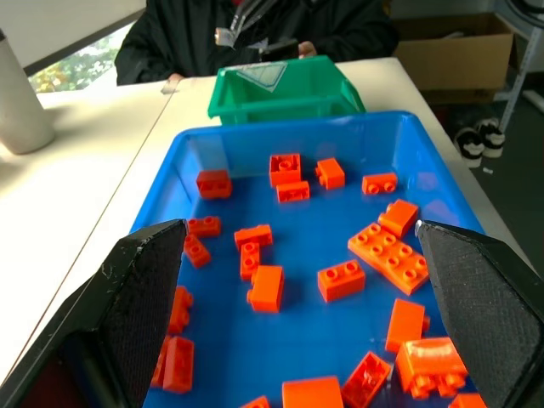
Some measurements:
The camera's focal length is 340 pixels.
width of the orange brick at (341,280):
2 cm
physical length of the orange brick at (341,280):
3 cm
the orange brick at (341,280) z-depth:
23 cm
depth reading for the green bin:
43 cm
